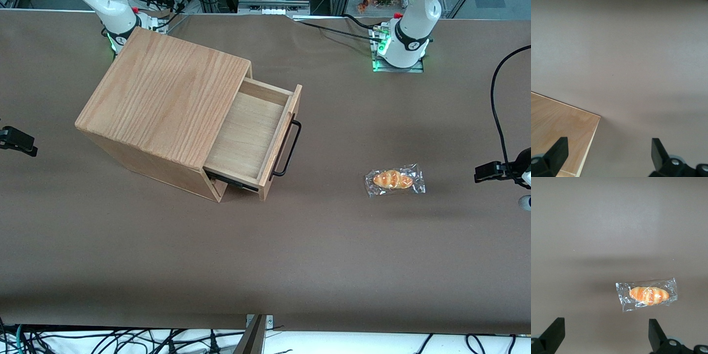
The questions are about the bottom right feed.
the roll at x=647, y=295 axial distance ahead of gripper = 296 millimeters
lateral move to align with the roll at x=647, y=295 = 119 millimeters to the right
